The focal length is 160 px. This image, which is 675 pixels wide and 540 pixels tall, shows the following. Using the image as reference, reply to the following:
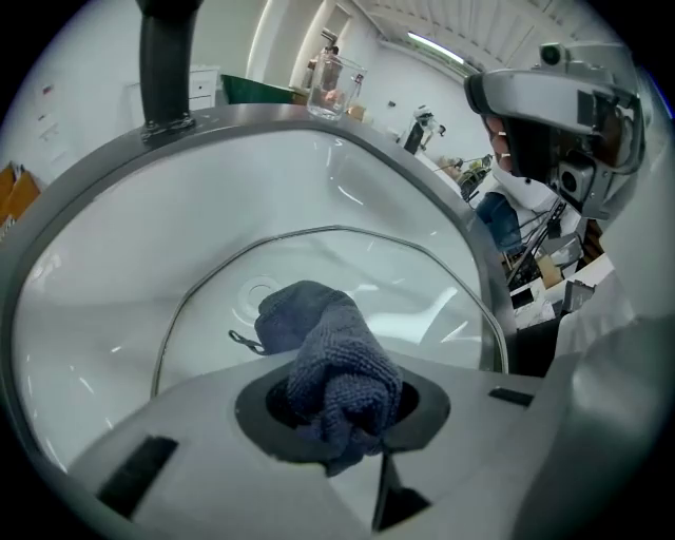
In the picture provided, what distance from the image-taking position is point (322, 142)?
0.203 metres

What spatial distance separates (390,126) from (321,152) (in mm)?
5090

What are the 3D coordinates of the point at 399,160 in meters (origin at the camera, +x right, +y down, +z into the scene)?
(0.104, -0.177, 0.221)

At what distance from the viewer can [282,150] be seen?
17.3cm

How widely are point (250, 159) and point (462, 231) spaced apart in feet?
0.989

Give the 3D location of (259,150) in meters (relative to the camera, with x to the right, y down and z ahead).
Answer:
(-0.088, -0.138, 0.149)

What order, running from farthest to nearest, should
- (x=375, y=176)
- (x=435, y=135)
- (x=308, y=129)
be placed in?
(x=435, y=135) → (x=375, y=176) → (x=308, y=129)

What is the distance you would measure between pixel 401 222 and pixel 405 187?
0.055 metres

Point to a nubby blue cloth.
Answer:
[329, 359]

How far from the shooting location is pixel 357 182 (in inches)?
9.40

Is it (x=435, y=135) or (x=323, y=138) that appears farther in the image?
(x=435, y=135)

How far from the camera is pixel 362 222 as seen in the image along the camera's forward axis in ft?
0.838

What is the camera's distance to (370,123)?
11.685 feet

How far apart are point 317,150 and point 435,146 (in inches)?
186.23

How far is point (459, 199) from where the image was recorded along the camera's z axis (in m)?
0.280

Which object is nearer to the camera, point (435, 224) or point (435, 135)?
point (435, 224)

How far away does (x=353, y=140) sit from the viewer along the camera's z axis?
208mm

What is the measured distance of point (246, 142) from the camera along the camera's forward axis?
129 mm
